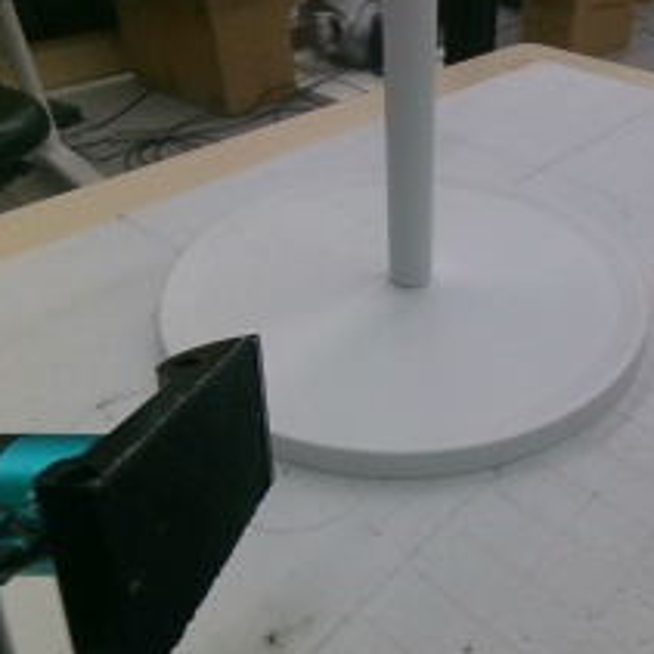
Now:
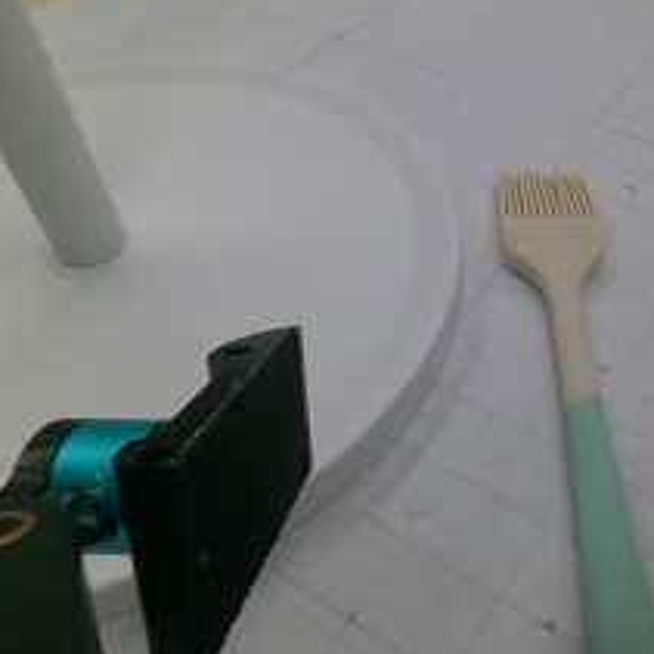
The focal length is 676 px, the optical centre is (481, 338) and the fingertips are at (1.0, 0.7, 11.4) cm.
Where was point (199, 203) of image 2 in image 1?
[470, 260]
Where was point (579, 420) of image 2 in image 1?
out of view
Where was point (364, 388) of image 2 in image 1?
[587, 377]
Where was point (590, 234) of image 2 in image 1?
out of view
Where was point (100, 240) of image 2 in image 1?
[423, 271]
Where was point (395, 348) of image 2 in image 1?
[609, 354]
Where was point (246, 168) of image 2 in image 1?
[495, 243]
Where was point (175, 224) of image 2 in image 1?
[456, 270]
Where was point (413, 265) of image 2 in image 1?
[617, 309]
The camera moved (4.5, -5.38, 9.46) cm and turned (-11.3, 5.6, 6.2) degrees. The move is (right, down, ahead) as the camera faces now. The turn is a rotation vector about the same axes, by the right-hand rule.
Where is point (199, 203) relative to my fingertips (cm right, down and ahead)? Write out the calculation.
Same point in image 1: (470, 260)
Lens distortion: small
Corrected for the turn = (470, 260) rotated by (11.3, -5.6, -6.2) degrees = (385, 124)
Disparity in x = 385 - 199 = 186 px
Pixels from centre = 385 - 481 = -96 px
Depth = (focal length * move right - pixels from centre * move ahead) / disparity = (676 * 4.5 - (-96) * 9.46) / 186 = (3042 - (-908.16)) / 186 = 3950.16 / 186 = 21.2 cm
Right of the camera = (x - centre x) * depth / focal length = (199 - 481) * 21.2 / 676 = -8.8 cm
Down from the camera = (y - centre y) * depth / focal length = (203 - 338) * 21.2 / 676 = -4.2 cm
Offset = (right, down, depth) - fingertips = (-8.8, -4.2, 21.2) - (1.0, 0.7, 11.4) = (-9.8, -4.9, 9.8) cm
Is that point where the fingertips would close? no
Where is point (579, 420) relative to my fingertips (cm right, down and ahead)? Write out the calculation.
Same point in image 1: out of view, so can't triangulate
Estimated depth: about 16.7 cm
Right of the camera = (x - centre x) * depth / focal length = (579 - 481) * 16.7 / 676 = 2.4 cm
Down from the camera = (y - centre y) * depth / focal length = (420 - 338) * 16.7 / 676 = 2.0 cm
Offset = (right, down, depth) - fingertips = (2.4, 2.0, 16.7) - (1.0, 0.7, 11.4) = (1.4, 1.3, 5.3) cm
Is that point where the fingertips would close? no
